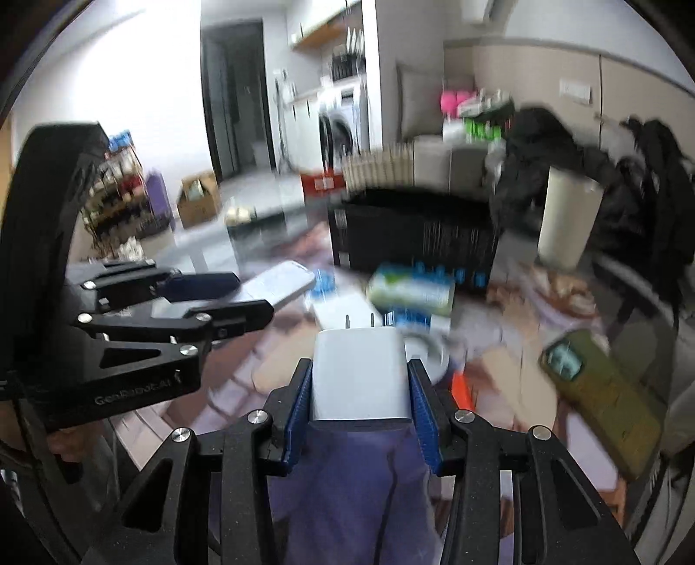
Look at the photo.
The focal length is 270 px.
Does point x=167, y=355 or point x=158, y=190 sit farther from the camera? Answer in a sentence. Point x=158, y=190, it's more distant.
Guess how far point x=546, y=111 is from the lens. Give it in centimeters. Tell me briefly. Approximately 63.5 cm.
How far does the camera sit from point x=423, y=189? Give it in centimeters. Tell me briefly. 31.4 cm or so.
Is it point x=453, y=361 or point x=259, y=187 that's closer to the camera? Answer in a sentence. Point x=453, y=361 is nearer.
camera to point x=224, y=215 distance pls
Give it in centimeters. Answer in a sentence. It's 183.4 cm away.
